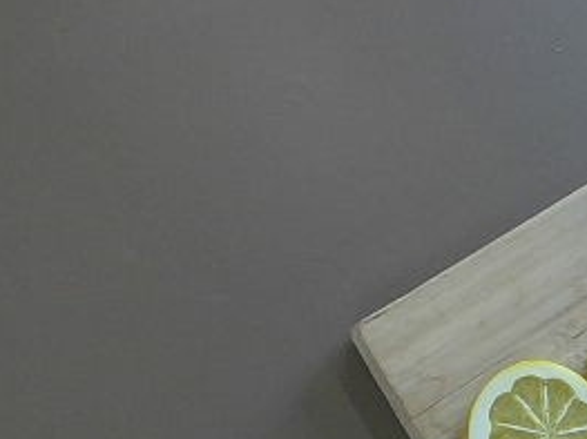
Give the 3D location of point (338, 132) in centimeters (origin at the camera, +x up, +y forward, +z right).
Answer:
(3.7, 44.2, 1.9)

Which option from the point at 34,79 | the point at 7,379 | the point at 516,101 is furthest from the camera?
the point at 516,101

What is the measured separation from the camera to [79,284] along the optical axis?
0.409 m

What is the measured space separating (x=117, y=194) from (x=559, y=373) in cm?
18.7

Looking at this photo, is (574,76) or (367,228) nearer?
(367,228)

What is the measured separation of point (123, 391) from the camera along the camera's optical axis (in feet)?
1.315

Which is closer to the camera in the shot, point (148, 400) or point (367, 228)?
point (148, 400)

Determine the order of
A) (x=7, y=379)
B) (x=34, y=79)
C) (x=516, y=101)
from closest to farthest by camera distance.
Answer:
(x=7, y=379) → (x=34, y=79) → (x=516, y=101)

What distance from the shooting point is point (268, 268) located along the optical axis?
0.421m

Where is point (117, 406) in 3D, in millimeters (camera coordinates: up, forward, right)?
(-69, 399, -65)

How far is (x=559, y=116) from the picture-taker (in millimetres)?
458

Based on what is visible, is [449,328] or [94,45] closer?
[449,328]

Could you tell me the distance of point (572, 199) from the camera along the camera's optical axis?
43.1 cm

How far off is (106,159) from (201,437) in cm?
11.6

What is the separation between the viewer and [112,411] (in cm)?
39.8

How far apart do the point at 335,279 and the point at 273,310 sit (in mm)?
28

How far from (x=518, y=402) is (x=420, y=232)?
0.261 ft

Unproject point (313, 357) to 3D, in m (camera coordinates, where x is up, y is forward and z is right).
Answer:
(-0.054, 0.414, 0.008)

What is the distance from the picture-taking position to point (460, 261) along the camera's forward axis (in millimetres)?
417

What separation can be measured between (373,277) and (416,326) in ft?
0.099

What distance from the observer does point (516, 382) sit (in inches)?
15.75

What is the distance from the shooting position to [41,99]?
1.403ft
